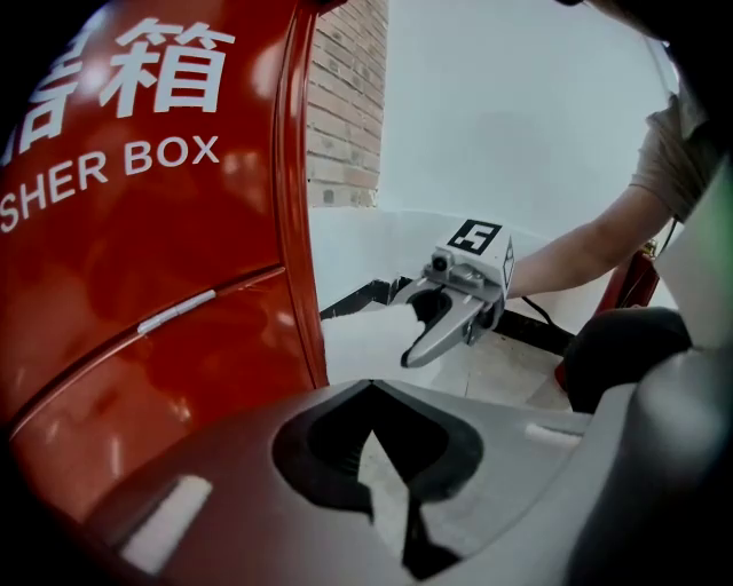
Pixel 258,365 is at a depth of 94 millimetres.
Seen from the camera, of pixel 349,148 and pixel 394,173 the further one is pixel 394,173.
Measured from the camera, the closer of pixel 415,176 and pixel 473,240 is pixel 473,240.
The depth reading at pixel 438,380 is 365 millimetres.
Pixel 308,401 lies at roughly 76 millimetres from the camera.
